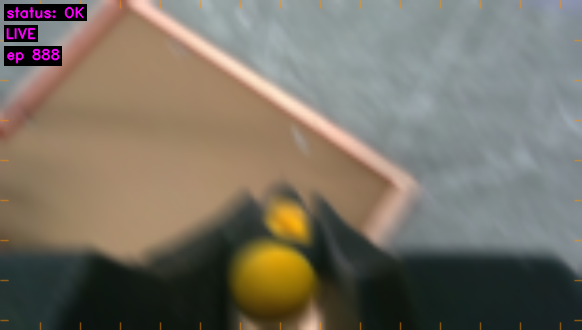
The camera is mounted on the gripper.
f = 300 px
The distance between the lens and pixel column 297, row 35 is 0.37 metres.
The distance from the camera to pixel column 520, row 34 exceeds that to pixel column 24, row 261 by 0.31 metres.
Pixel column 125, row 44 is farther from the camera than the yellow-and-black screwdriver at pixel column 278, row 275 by 0.28 metres.
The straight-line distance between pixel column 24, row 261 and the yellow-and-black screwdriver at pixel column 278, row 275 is 0.06 metres.
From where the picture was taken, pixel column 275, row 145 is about 0.32 metres away.
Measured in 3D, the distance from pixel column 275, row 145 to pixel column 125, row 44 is 0.24 metres.
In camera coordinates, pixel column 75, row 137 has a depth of 0.34 metres.
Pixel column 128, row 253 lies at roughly 0.31 metres from the camera.
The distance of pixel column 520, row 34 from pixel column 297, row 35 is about 0.26 metres.
